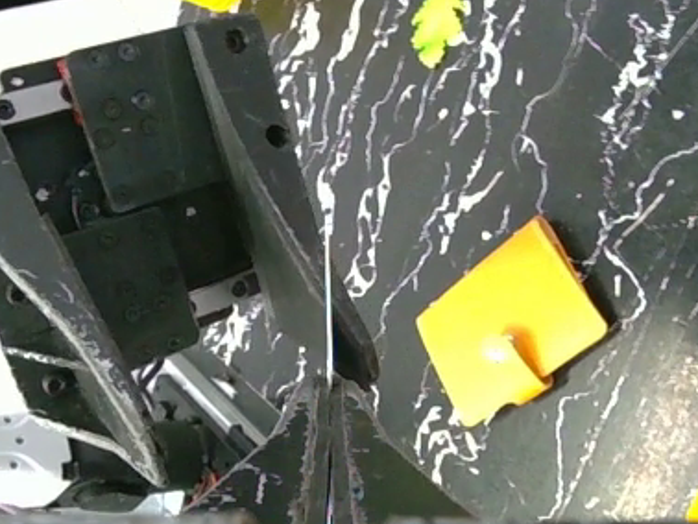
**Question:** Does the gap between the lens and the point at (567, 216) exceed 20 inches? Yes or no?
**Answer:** No

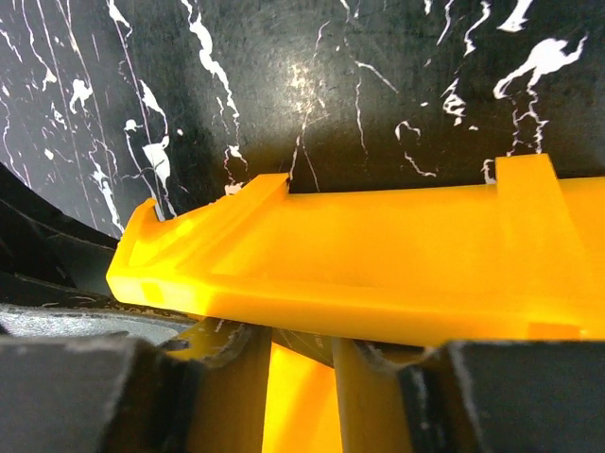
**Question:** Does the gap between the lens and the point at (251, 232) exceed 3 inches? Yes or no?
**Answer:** Yes

